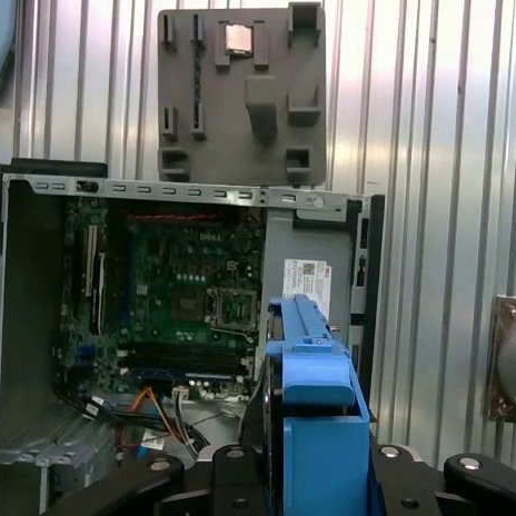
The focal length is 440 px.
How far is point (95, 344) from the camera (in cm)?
54.4
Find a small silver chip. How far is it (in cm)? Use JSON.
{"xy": [239, 35], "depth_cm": 53.4}
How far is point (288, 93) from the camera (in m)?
0.537
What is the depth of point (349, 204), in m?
0.388
